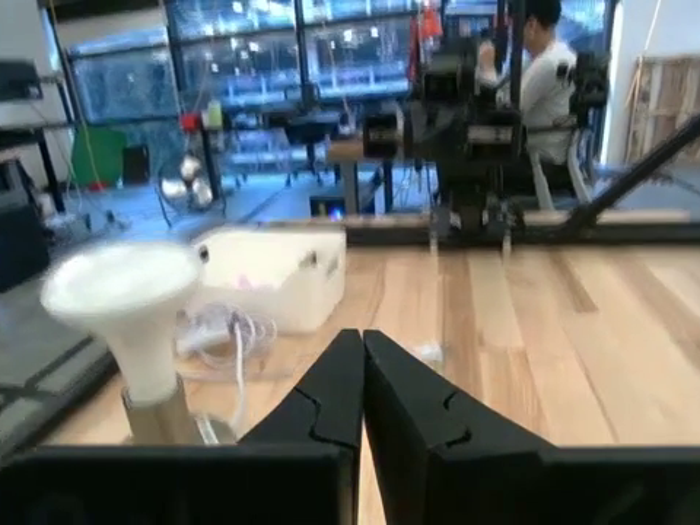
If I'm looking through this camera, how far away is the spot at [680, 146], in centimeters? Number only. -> 65.2
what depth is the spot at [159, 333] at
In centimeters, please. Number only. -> 27.3
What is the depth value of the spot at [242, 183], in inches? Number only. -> 173.6
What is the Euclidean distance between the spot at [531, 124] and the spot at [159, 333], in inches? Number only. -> 80.9
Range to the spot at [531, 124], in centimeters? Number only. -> 202.9
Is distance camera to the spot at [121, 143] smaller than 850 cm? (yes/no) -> yes
